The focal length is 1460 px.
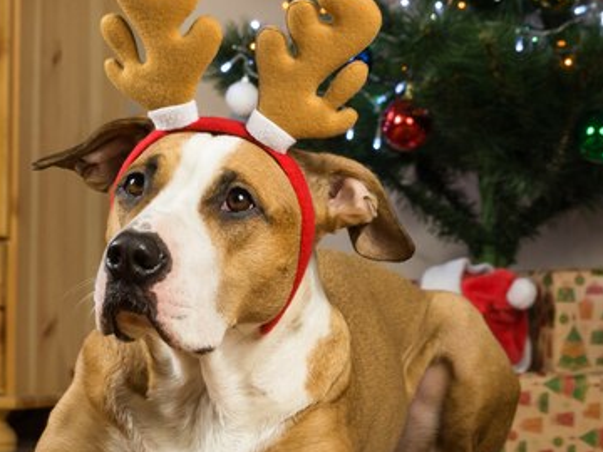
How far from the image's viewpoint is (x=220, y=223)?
58.4 inches

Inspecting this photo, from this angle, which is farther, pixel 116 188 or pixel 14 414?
pixel 14 414

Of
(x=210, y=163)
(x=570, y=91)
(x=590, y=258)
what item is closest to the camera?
(x=210, y=163)

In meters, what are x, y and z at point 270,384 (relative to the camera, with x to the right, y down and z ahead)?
(-0.03, 0.17, 1.58)

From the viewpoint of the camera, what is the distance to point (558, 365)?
297 centimetres

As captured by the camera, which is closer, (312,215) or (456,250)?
(312,215)

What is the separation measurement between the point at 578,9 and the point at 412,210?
2.03 feet

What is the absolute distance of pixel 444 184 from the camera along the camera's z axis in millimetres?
3336

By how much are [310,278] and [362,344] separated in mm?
257

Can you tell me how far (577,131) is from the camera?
2921 millimetres

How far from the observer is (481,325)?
2192 millimetres

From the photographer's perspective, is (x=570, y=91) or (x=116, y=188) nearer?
(x=116, y=188)

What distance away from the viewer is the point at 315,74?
63.2 inches

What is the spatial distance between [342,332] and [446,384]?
0.51 metres

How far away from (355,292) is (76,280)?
1.44 meters

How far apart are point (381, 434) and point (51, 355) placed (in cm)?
140

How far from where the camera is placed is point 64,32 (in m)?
3.24

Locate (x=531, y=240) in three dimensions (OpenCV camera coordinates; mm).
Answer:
(544, 34, 3469)

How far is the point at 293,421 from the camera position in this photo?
5.22 feet

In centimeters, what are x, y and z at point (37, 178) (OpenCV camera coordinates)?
(-57, -10, 314)

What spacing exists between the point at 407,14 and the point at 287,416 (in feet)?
5.55

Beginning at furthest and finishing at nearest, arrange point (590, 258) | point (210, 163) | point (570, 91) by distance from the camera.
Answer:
point (590, 258)
point (570, 91)
point (210, 163)

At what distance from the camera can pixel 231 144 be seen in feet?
5.07
